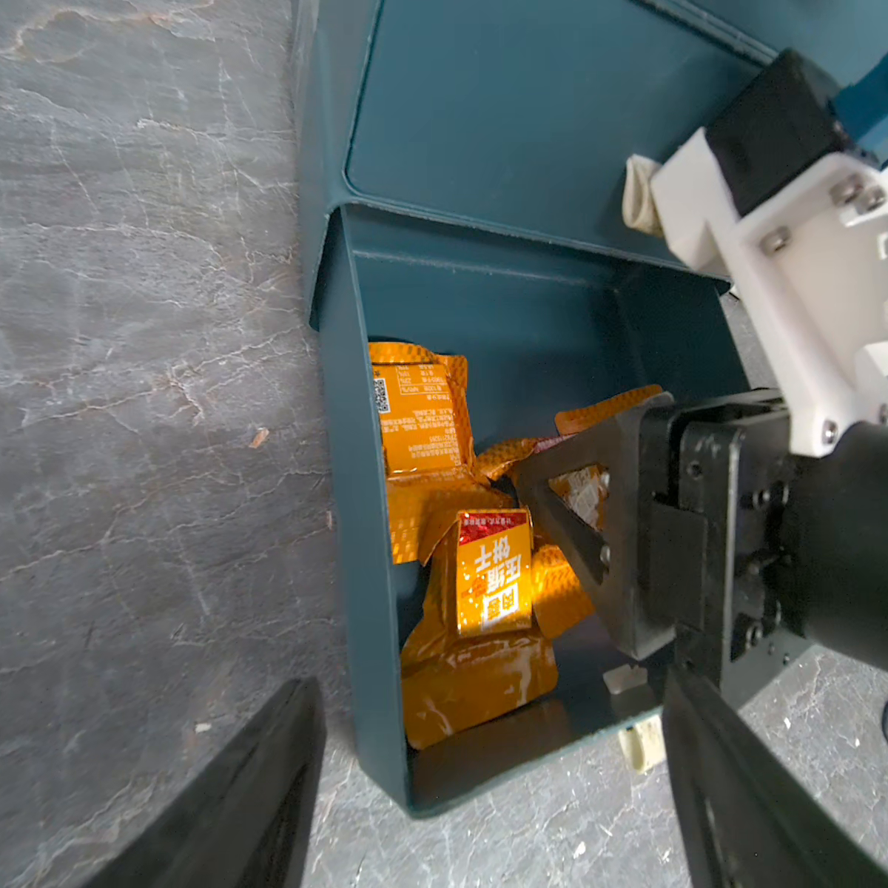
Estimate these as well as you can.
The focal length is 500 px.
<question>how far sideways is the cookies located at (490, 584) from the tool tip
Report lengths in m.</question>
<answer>right 0.002 meters</answer>
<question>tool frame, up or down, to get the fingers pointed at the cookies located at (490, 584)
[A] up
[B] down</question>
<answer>[B]</answer>
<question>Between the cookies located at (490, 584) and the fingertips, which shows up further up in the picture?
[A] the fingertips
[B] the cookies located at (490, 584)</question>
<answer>[B]</answer>
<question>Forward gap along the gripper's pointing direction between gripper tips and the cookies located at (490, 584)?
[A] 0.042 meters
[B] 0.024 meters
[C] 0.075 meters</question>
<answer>[C]</answer>
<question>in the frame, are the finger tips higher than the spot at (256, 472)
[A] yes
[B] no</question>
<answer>[B]</answer>
